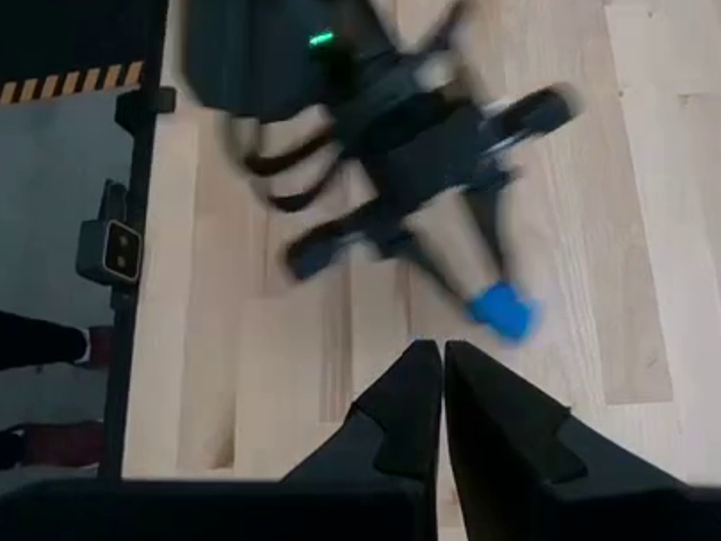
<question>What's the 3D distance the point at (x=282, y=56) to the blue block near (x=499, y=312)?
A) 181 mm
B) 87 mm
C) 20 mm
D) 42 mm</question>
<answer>A) 181 mm</answer>
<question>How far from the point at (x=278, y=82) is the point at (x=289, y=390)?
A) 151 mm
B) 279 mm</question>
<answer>B) 279 mm</answer>
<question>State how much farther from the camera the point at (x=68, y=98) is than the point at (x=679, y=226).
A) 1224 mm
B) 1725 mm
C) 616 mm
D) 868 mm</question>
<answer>A) 1224 mm</answer>
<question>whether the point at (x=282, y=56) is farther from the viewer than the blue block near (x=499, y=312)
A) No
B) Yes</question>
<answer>A) No</answer>
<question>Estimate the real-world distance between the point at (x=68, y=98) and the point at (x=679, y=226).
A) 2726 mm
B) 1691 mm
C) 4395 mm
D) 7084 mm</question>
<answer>B) 1691 mm</answer>
